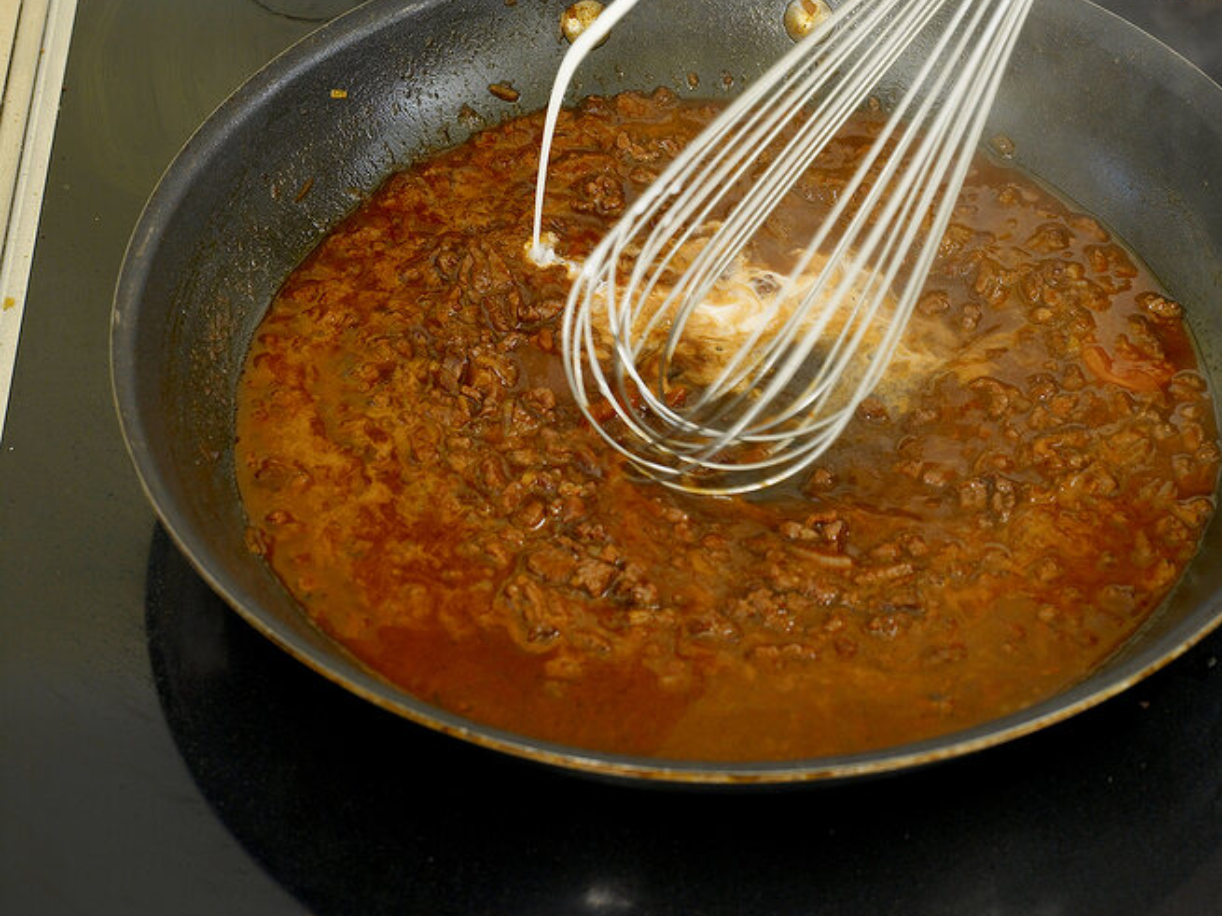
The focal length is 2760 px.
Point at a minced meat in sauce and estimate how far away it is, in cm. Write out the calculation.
Pixel: (706, 584)
Endpoints: (239, 437), (1208, 510)
Size in the image = √((1208 - 239)² + (510 - 437)²) = 972 px
Actual size ≈ 23.1 cm
Depth = focal length × actual size / size in the image = 2760 × 23.1 / 972 = 65.6 cm
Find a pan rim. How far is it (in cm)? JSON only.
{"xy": [603, 763], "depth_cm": 54.9}
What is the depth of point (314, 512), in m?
0.651
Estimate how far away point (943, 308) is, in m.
0.718
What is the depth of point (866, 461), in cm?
67.4
